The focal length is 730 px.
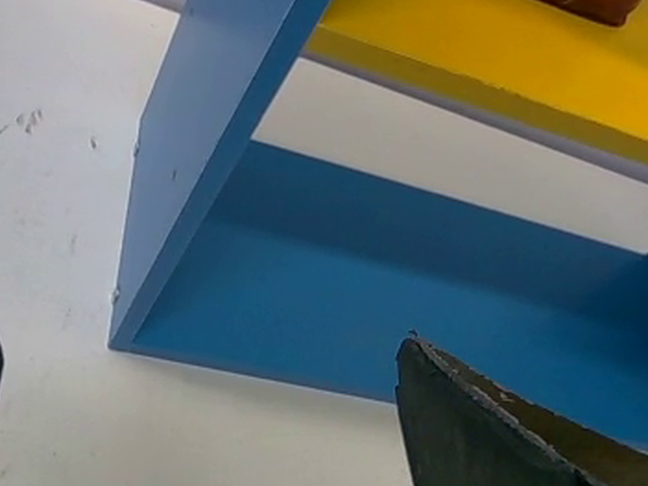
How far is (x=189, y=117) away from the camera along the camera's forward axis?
0.36m

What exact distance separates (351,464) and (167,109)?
259mm

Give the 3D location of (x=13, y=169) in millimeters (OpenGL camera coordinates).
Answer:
(-215, 52, -479)

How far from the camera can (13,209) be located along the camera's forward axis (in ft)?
1.52

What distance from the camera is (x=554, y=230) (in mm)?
699

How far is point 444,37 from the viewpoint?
11.18 inches

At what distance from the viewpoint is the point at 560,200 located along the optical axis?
744 mm

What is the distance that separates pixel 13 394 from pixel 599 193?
2.007 feet

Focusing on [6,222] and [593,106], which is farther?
[6,222]

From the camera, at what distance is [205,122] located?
0.32 meters

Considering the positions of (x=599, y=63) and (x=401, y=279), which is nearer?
(x=599, y=63)

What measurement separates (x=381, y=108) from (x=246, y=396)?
0.34m

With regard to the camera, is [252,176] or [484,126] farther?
[484,126]

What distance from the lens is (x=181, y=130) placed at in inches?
14.61

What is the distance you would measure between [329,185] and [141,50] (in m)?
0.19

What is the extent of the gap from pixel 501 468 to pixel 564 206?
680 millimetres

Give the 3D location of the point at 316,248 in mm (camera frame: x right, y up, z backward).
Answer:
(-7, -4, -552)

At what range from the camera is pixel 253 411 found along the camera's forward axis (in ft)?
1.54

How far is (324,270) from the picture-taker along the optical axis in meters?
0.54

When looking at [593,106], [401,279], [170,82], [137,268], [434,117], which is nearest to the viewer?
[593,106]

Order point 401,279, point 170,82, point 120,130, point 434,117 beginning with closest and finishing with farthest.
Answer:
1. point 170,82
2. point 120,130
3. point 401,279
4. point 434,117

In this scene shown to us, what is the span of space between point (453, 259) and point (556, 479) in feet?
1.77

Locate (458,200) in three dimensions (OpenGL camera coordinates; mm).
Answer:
(117, 37, -661)
